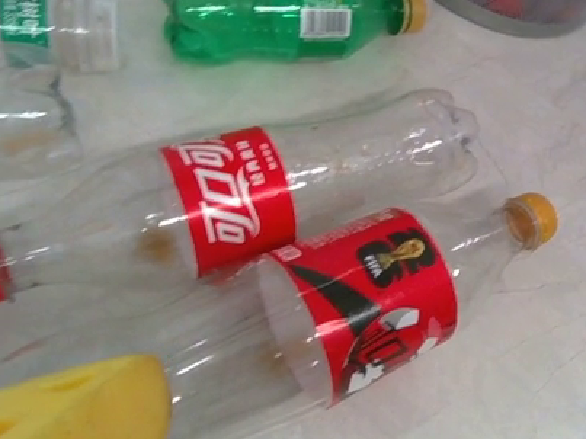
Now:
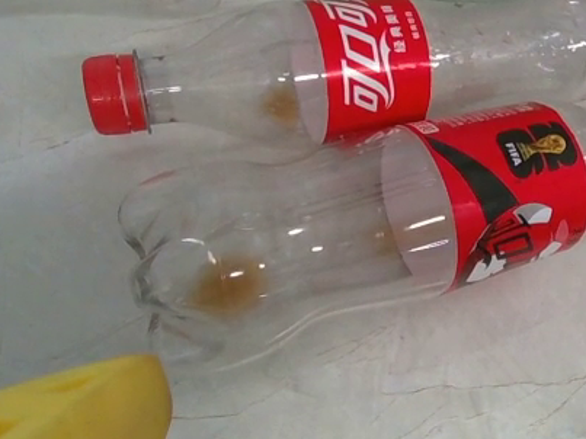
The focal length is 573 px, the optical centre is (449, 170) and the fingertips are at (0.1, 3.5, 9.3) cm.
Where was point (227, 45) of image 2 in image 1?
[88, 202]
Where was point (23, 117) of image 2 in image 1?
out of view
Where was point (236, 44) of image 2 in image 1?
[97, 199]
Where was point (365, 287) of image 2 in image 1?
[258, 411]
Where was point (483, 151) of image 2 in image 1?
[343, 269]
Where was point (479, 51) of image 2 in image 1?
[338, 167]
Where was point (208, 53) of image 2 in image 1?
[69, 212]
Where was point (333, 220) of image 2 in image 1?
[218, 353]
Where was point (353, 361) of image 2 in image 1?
out of view
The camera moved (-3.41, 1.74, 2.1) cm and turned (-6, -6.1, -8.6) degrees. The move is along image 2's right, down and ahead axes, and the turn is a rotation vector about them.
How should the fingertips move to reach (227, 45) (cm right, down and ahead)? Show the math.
In image 1: (88, 202)
Lens distortion: small
Corrected for the turn = (88, 202) rotated by (6, 6.1, 8.6) degrees = (170, 95)
Disparity in x = 170 − 227 = -57 px
Pixels from centre = 170 − 449 = -279 px
Depth = (focal length × move right − pixels from centre × move ahead) ÷ disparity = (573 × (-3.41) − (-279) × 2.1) ÷ (-57) = (-1953.93 − (-585.9)) ÷ (-57) = -1368.03 ÷ (-57) = 24.0 cm
Right of the camera = (x − centre x) × depth ÷ focal length = (227 − 449) × 24.0 ÷ 573 = -9.3 cm
Down from the camera = (y − centre y) × depth ÷ focal length = (45 − 170) × 24.0 ÷ 573 = -5.2 cm
Offset = (right, down, depth) − fingertips = (-9.3, -5.2, 24.0) − (0.1, 3.5, 9.3) = (-9.4, -8.7, 14.7) cm
If I closed now, would that point be between the fingertips? no
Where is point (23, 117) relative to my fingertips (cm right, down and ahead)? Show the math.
In image 1: out of view, so can't triangulate
Depth by eye ≈ 23.1 cm
Right of the camera ≈ -17.4 cm
Down from the camera ≈ -2.2 cm
Offset = (right, down, depth) − fingertips = (-17.4, -2.2, 23.1) − (0.1, 3.5, 9.3) = (-17.5, -5.7, 13.8) cm
If I closed now, would that point be between the fingertips? no
